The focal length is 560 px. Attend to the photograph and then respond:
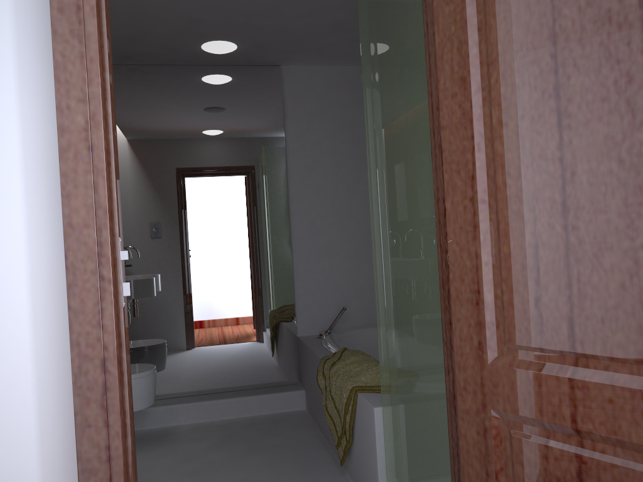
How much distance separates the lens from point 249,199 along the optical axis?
12.4 feet

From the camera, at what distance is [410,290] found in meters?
1.83

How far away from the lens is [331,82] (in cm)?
392

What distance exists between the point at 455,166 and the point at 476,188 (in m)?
0.07

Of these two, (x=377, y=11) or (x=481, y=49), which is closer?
(x=481, y=49)

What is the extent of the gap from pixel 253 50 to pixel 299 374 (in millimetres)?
2165

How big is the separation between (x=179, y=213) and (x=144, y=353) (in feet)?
3.07

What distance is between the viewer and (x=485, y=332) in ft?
3.66

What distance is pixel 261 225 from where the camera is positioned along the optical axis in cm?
378

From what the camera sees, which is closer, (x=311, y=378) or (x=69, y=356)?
(x=69, y=356)

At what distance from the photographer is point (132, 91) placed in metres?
3.62

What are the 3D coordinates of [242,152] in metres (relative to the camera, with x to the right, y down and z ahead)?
(-0.53, -0.60, 3.76)

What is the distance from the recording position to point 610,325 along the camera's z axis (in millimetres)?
920

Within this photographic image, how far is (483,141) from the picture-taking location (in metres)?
1.11

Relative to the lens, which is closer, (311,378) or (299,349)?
(311,378)

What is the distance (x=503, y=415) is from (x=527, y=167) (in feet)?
1.59

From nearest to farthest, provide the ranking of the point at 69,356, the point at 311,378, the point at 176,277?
the point at 69,356 → the point at 311,378 → the point at 176,277

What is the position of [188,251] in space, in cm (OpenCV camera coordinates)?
(-88, 7, 368)

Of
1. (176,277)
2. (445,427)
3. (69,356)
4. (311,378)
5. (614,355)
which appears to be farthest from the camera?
(176,277)

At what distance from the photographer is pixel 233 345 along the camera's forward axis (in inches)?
147

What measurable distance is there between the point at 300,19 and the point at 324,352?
1.88m

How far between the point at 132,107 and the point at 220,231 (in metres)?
0.98

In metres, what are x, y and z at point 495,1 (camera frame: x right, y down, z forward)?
(0.33, -0.46, 1.06)
